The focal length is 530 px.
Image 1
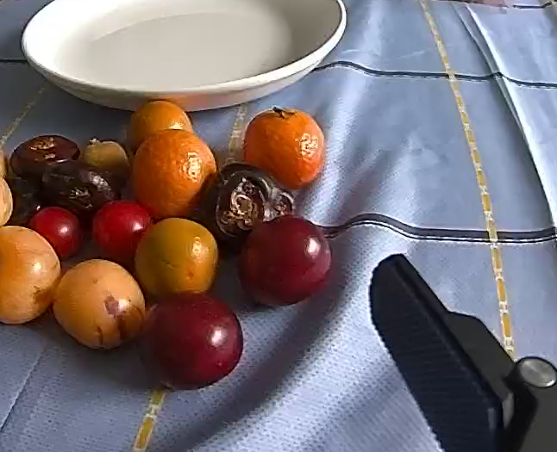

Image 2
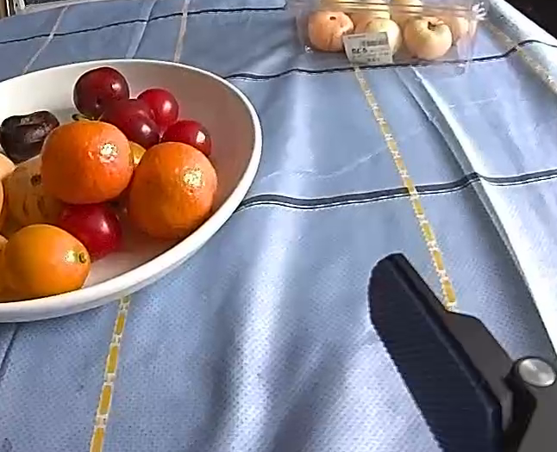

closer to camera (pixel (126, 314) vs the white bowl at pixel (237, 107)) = pixel (126, 314)
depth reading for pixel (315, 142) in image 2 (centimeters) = 35
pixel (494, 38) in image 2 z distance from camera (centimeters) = 46
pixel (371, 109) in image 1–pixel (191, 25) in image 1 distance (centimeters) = 19
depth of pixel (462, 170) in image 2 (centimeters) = 31
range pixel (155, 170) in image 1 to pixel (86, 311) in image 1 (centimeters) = 8
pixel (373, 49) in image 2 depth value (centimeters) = 42
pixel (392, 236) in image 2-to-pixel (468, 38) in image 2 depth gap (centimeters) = 15
